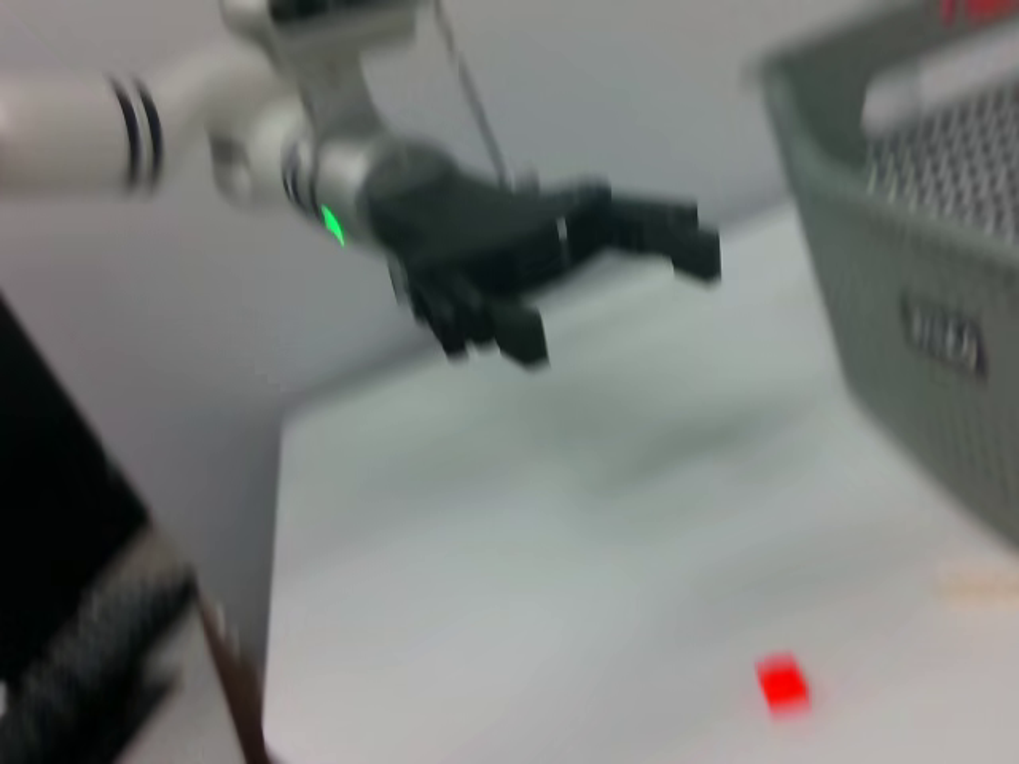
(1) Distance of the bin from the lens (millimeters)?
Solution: 357 mm
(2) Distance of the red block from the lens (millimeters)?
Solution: 376 mm
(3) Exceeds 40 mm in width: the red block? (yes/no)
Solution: No
